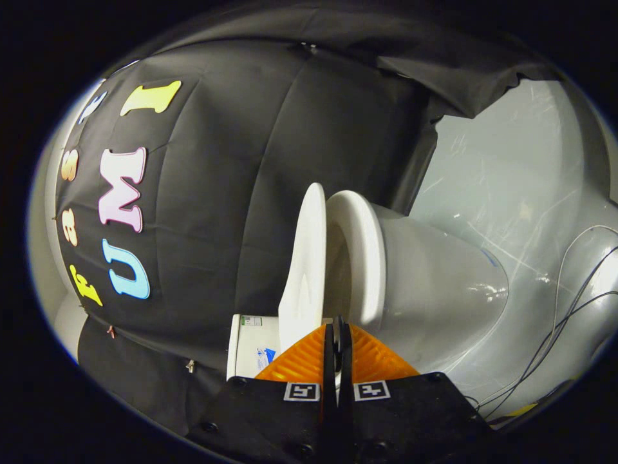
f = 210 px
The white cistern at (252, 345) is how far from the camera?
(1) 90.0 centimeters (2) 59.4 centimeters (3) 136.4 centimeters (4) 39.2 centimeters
(4)
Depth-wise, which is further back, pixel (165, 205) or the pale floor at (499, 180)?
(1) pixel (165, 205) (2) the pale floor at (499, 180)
(1)
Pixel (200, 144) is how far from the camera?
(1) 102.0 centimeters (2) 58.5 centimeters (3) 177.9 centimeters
(2)
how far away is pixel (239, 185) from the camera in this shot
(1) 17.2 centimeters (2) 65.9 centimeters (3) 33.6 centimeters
(2)
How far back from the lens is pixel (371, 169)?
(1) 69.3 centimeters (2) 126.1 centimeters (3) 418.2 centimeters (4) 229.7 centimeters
(1)
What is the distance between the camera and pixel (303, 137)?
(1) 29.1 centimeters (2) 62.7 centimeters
(2)
